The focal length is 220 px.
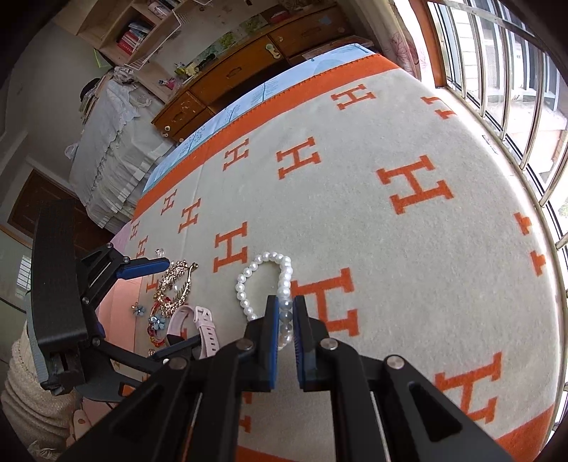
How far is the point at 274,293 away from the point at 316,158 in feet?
0.421

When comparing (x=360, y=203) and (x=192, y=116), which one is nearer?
(x=360, y=203)

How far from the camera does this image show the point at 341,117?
199 mm

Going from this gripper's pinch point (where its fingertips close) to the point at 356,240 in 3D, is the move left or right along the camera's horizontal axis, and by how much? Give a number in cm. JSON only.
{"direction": "right", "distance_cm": 4.8}

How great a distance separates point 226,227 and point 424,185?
0.191 metres

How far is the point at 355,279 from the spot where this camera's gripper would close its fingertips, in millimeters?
47

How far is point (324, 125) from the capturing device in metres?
0.208

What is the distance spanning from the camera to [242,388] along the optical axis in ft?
0.212

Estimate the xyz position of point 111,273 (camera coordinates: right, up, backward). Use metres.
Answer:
(-0.161, -0.026, -0.153)

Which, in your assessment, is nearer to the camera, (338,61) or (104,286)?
(104,286)

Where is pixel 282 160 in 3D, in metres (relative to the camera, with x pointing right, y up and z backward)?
(-0.002, 0.090, -0.219)

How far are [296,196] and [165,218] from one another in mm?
263

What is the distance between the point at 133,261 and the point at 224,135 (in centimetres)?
26.7

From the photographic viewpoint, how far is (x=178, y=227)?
29.2 centimetres

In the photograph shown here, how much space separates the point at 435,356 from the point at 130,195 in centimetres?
185.4

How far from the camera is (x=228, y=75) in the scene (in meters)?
0.786

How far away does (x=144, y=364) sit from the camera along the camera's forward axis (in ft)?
0.395

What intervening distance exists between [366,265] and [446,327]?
0.215ft

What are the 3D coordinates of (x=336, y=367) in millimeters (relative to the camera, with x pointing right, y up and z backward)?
(18, -43, -66)

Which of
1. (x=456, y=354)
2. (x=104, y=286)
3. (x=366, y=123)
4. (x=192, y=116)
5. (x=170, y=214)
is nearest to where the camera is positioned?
(x=456, y=354)

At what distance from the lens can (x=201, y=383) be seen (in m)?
0.062

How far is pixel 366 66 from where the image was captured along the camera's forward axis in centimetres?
21.6

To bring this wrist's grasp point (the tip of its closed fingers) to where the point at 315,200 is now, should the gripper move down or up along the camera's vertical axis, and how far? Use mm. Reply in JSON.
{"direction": "up", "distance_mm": 73}

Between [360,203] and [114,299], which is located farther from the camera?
[114,299]

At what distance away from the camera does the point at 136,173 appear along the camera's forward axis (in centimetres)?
118.0

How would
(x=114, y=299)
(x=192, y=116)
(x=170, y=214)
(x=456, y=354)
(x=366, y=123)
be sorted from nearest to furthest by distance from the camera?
(x=456, y=354), (x=366, y=123), (x=114, y=299), (x=170, y=214), (x=192, y=116)

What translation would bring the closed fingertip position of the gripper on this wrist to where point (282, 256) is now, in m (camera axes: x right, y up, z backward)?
(-0.003, 0.028, -0.040)
